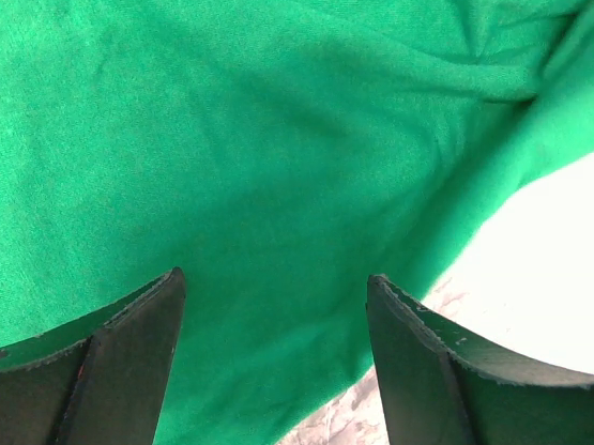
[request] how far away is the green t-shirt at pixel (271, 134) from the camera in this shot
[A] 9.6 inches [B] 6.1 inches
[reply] [B] 6.1 inches
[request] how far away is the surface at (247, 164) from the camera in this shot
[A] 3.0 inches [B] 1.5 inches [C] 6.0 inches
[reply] [C] 6.0 inches
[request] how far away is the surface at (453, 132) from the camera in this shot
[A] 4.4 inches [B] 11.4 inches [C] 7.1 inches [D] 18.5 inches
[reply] [C] 7.1 inches
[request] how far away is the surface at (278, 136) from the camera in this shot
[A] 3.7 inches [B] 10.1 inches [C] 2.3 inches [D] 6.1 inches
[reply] [D] 6.1 inches
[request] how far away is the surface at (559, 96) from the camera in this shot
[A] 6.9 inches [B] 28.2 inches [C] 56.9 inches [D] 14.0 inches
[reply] [A] 6.9 inches
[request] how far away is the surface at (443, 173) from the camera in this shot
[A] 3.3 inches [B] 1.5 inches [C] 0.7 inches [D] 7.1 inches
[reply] [D] 7.1 inches
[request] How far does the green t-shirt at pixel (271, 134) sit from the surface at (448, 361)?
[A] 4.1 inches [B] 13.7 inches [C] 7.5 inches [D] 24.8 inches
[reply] [A] 4.1 inches
